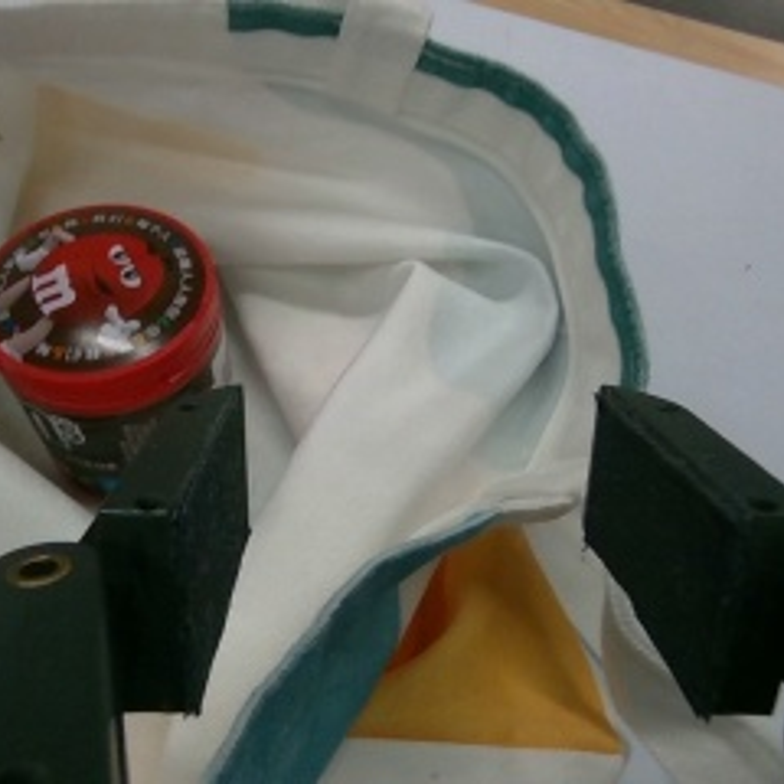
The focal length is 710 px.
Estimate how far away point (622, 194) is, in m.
0.337
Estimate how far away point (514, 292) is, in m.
0.220
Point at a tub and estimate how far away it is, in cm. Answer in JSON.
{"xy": [93, 328], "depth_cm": 18.0}
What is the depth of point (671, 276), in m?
0.309
